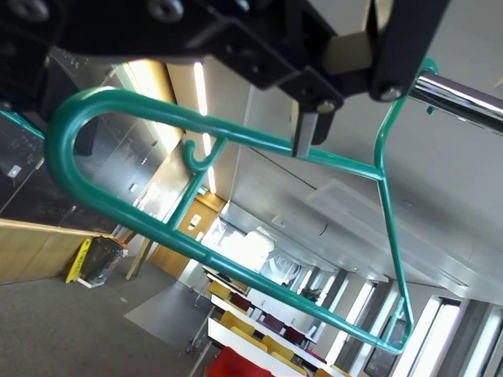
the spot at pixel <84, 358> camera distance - 3.14 meters
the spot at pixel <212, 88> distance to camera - 3.87 meters
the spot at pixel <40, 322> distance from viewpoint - 3.33 meters
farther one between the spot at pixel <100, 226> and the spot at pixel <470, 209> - the spot at pixel <100, 226>
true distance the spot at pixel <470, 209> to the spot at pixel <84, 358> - 3.68 meters
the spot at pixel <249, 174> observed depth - 6.53 meters
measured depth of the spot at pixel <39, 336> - 3.10 meters
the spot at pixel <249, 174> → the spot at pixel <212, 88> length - 2.81 meters
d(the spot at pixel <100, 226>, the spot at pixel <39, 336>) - 2.14 meters
